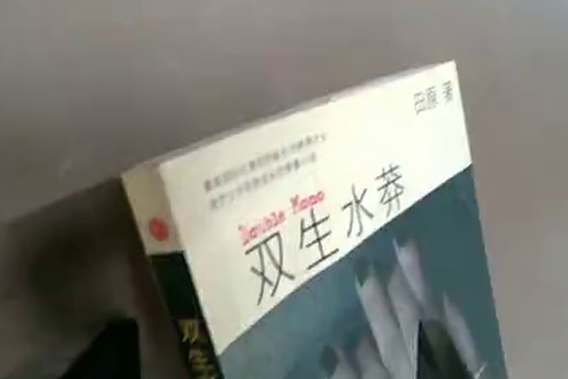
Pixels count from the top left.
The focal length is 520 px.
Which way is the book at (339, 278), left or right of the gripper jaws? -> Right
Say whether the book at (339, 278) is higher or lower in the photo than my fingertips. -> Higher
